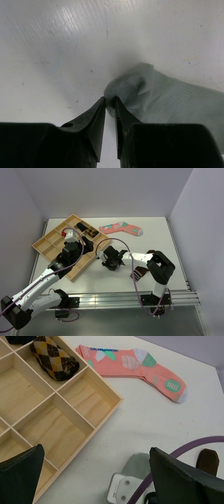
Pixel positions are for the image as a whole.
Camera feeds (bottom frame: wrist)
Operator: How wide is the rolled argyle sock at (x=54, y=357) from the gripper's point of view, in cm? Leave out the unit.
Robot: 5.8
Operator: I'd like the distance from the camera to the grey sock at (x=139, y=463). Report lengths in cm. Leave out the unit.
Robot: 45.5
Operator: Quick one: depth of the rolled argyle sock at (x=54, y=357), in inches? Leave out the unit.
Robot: 14.9
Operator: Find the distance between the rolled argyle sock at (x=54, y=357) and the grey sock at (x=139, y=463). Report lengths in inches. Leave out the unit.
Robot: 12.1
